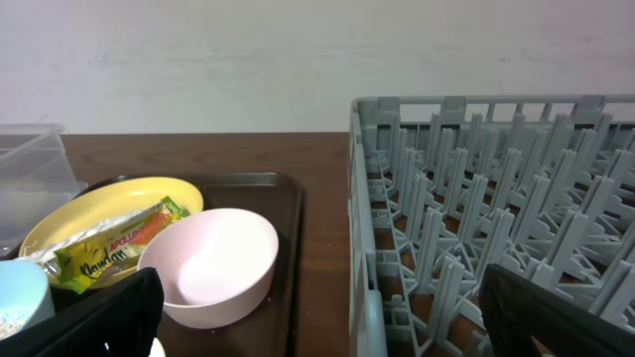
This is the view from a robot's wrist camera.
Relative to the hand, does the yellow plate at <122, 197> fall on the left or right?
Left

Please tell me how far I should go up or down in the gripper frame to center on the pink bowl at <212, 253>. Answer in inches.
Down by 5.1 inches

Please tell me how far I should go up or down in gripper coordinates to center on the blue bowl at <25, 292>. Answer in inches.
Down by 4.9 inches

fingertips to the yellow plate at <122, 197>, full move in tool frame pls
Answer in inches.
Left by 10.0 inches, down by 5.1 inches, forward by 11.7 inches

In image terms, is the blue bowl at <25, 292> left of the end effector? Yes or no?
Yes

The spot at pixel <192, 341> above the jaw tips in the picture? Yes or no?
No

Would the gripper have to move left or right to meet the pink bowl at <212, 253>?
Left

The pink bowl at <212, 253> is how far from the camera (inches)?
12.6 inches

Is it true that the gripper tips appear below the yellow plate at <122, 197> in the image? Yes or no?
Yes

